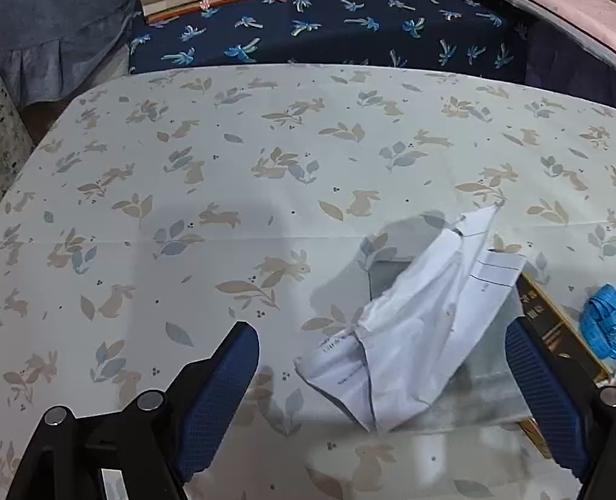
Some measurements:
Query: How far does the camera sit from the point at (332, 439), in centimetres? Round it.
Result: 15 centimetres
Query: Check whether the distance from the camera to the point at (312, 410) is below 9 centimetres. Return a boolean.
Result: false
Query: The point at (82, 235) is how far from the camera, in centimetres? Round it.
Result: 23 centimetres
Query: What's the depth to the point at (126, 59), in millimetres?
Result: 649 millimetres
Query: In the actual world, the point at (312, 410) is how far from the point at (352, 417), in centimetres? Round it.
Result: 2 centimetres
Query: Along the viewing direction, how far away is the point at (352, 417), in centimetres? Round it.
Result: 16 centimetres
